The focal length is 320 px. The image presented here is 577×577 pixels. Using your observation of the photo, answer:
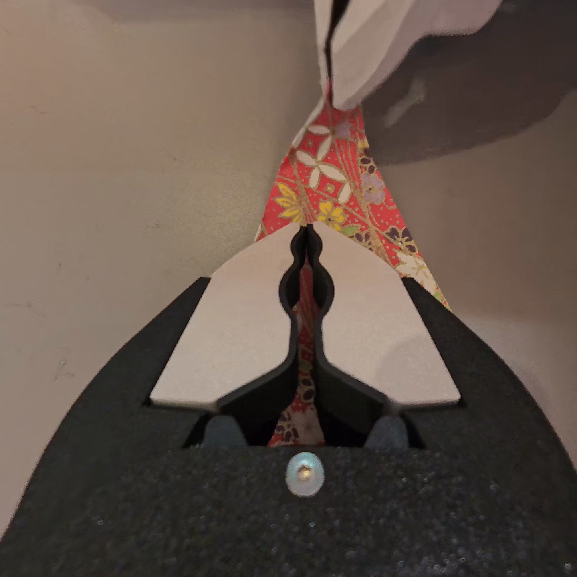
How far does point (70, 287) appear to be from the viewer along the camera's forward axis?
159mm

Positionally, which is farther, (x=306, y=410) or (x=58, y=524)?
(x=306, y=410)

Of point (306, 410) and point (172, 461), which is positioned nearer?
point (172, 461)

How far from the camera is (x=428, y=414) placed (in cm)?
6.3

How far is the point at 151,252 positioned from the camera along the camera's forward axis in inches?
6.07

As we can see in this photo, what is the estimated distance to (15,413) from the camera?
0.526ft

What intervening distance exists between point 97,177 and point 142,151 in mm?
25

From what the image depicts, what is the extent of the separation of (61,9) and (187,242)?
0.490ft

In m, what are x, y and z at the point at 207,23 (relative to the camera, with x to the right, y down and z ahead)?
(-0.041, -0.137, 0.153)

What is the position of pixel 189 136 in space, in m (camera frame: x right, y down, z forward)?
(-0.048, -0.075, 0.153)

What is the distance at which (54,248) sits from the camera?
0.16 metres

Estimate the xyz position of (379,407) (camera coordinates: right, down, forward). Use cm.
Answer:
(1.8, 2.3, 6.6)

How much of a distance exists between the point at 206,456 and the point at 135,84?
178mm

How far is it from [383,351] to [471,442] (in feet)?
0.07

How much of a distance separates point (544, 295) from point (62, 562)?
0.16m

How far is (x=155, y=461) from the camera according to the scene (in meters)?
0.06

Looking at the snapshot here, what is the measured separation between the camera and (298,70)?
146mm

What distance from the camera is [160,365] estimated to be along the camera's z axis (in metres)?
0.07

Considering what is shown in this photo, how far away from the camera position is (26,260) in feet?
0.53

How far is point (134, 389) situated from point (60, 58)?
0.19 meters
